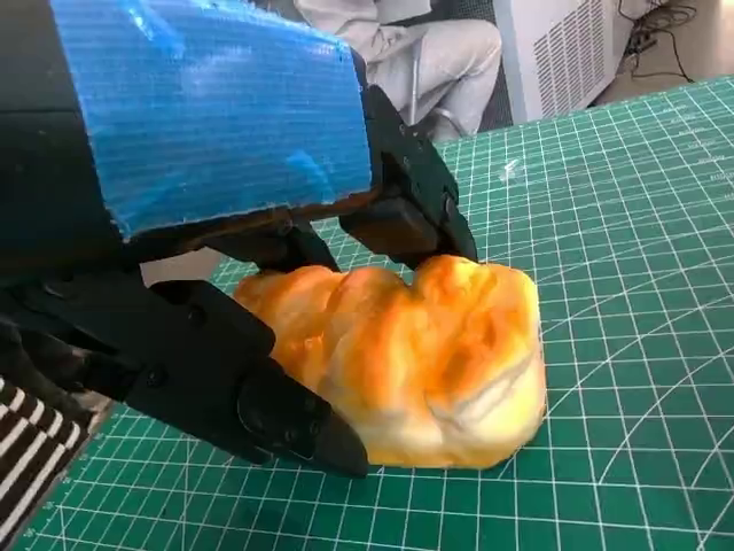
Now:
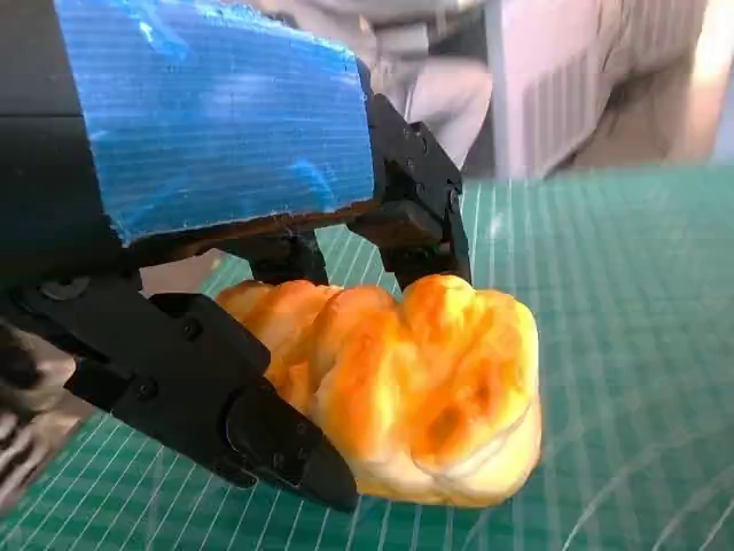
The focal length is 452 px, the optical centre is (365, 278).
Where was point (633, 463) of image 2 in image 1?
[669, 395]
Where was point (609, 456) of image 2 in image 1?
[642, 391]
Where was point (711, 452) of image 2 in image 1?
out of view
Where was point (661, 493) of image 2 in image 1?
[701, 423]
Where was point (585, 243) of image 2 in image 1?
[605, 180]
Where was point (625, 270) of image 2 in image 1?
[650, 201]
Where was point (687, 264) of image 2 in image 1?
[719, 187]
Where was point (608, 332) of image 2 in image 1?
[634, 266]
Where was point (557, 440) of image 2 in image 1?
[586, 380]
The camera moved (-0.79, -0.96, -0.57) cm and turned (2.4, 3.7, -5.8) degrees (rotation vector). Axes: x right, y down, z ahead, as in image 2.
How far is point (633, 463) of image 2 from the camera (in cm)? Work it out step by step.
Same point in image 1: (669, 395)
Lens distortion: small
With the camera's turn undone = (669, 395) rotated by (-2.4, -3.7, 5.8) degrees = (618, 438)
Parallax in y = 438 - 463 = -25 px
Pixels from centre = 438 - 278 = 160 px
Depth = (focal length * move down - pixels from centre * move ahead) / parallax = (452 * (-0.96) - 160 * (-0.57)) / (-25) = (-433.92 - (-91.2)) / (-25) = -342.72 / (-25) = 13.7 cm
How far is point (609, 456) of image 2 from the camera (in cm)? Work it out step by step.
Same point in image 1: (642, 391)
Lens distortion: small
With the camera's turn undone = (642, 391) rotated by (-2.4, -3.7, 5.8) degrees = (593, 432)
Parallax in y = 432 - 456 = -24 px
Pixels from centre = 432 - 278 = 154 px
Depth = (focal length * move down - pixels from centre * move ahead) / parallax = (452 * (-0.96) - 154 * (-0.57)) / (-24) = (-433.92 - (-87.78)) / (-24) = -346.14 / (-24) = 14.4 cm
